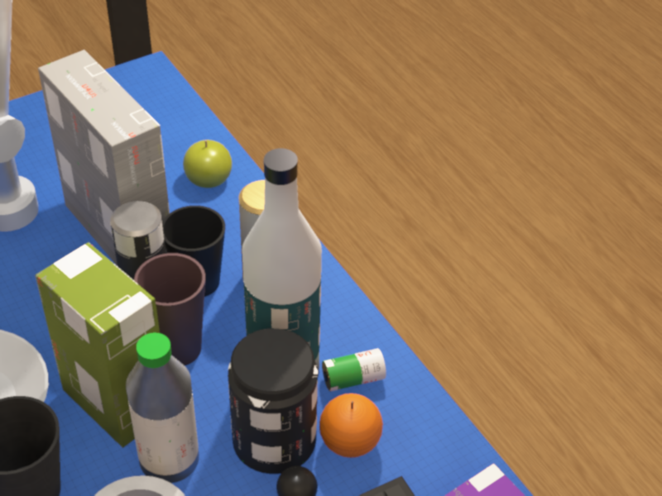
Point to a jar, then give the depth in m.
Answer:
[273, 400], 1.059 m

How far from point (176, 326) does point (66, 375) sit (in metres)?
0.122

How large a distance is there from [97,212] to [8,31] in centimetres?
22.1

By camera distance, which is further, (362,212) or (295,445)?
(362,212)

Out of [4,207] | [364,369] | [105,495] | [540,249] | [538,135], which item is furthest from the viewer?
[538,135]

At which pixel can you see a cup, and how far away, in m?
(175, 287), 1.226 m

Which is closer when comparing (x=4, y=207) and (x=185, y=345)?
(x=185, y=345)

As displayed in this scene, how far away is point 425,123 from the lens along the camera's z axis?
2.874m

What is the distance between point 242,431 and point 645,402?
1.385 metres

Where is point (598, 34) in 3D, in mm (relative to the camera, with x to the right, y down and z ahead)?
(729, -582, 3151)

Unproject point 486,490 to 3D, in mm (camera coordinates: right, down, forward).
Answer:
(149, 233, 1109)

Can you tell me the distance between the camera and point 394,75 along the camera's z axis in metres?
3.005

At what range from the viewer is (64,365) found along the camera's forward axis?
1165mm

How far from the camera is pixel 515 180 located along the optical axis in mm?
2735

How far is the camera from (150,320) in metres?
1.079

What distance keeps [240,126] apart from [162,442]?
1832 millimetres

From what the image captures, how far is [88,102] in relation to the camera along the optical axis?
121.5cm

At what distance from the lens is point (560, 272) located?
253.2 centimetres

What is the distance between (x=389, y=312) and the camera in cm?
244.0
